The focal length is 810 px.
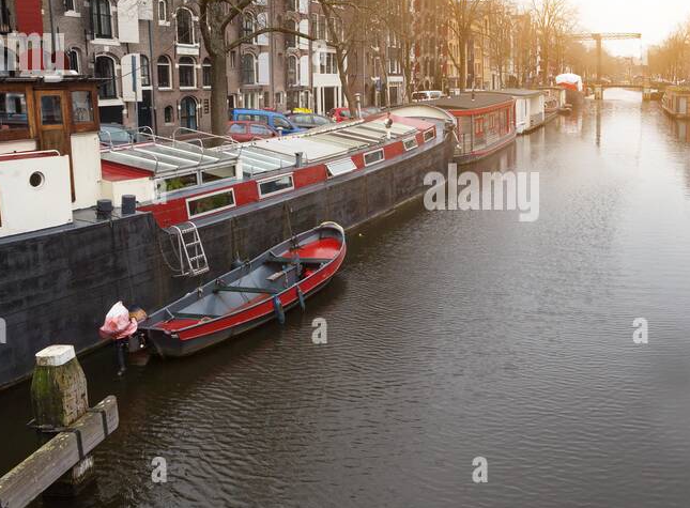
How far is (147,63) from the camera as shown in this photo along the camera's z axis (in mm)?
48695

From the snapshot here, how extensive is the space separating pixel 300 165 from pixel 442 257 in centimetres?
576

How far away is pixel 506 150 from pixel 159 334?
45049 mm

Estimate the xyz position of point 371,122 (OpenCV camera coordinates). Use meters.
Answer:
(1.38, -6.43, 39.82)

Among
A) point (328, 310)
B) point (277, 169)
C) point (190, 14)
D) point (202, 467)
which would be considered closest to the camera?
point (202, 467)

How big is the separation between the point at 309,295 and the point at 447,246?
8275 millimetres

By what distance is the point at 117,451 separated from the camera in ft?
49.5

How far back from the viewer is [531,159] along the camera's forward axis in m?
54.6

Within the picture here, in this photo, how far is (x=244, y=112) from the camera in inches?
1945

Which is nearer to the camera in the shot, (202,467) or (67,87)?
(202,467)

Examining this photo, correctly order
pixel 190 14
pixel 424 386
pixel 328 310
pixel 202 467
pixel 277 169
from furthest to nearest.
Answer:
pixel 190 14
pixel 277 169
pixel 328 310
pixel 424 386
pixel 202 467

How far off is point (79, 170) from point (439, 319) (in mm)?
9348

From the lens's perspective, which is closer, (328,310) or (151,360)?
(151,360)

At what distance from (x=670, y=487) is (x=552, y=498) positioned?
195 cm

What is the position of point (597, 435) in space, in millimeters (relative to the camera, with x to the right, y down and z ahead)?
(4550, 3300, 14154)

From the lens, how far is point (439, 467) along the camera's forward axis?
13601 mm

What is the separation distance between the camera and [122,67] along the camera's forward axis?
46.6m

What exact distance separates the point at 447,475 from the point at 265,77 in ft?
171

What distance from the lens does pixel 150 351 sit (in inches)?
731

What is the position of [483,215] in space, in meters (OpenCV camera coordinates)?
(6.16, -1.71, 35.61)

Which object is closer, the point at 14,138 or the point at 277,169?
the point at 14,138

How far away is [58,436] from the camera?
12890 mm

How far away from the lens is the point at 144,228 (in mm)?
19821
